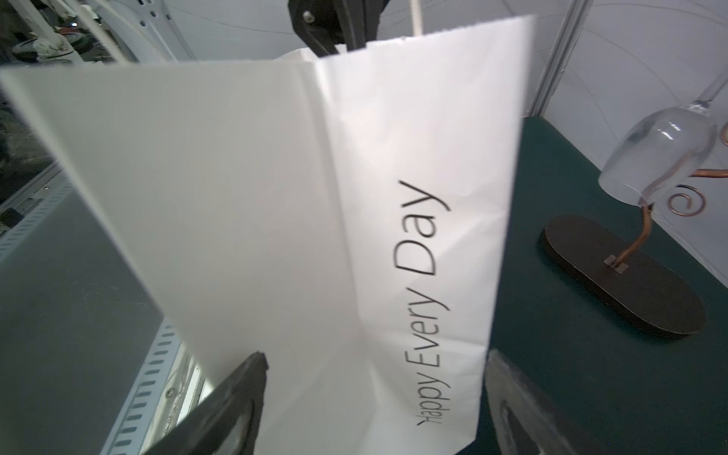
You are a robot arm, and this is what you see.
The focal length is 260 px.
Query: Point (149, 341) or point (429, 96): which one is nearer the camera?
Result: point (429, 96)
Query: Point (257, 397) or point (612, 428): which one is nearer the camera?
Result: point (257, 397)
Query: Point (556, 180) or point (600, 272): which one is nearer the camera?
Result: point (600, 272)
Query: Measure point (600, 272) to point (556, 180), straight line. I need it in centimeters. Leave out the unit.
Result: 24.8
